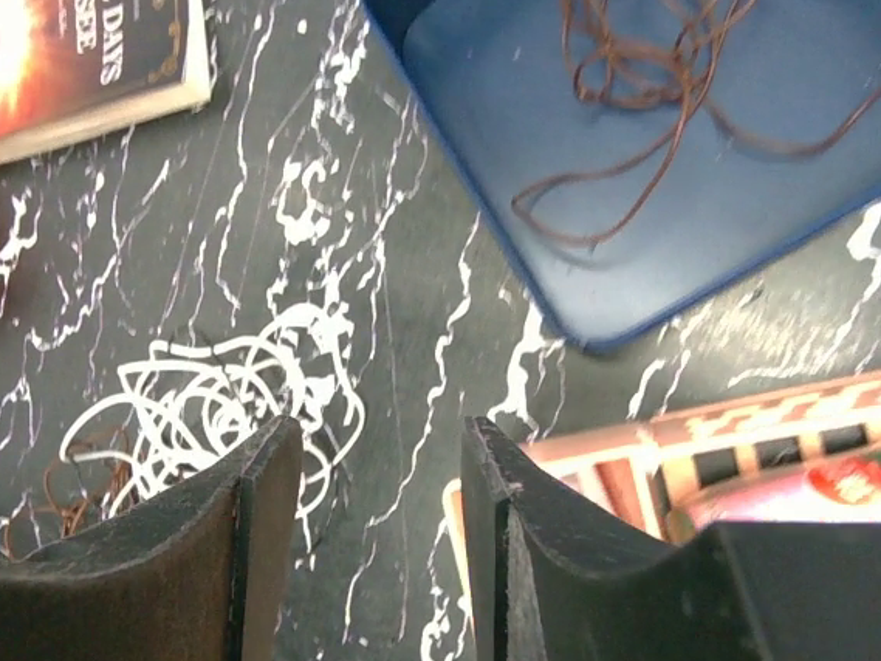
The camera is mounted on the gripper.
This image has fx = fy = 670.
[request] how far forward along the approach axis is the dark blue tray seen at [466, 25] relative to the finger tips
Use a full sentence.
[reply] Depth-wise, along the approach, the dark blue tray lies in front of the fingers by 23.2 cm.
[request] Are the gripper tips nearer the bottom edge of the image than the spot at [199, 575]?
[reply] No.
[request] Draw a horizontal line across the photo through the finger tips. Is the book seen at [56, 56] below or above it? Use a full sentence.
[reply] In the photo, the book seen at [56, 56] is above the finger tips.
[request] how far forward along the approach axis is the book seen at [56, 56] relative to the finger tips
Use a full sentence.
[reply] Depth-wise, along the approach, the book seen at [56, 56] lies in front of the fingers by 29.0 cm.
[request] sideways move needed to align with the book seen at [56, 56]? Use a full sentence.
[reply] Laterally, the book seen at [56, 56] lies away from the gripper tips by 19.0 cm to the left.
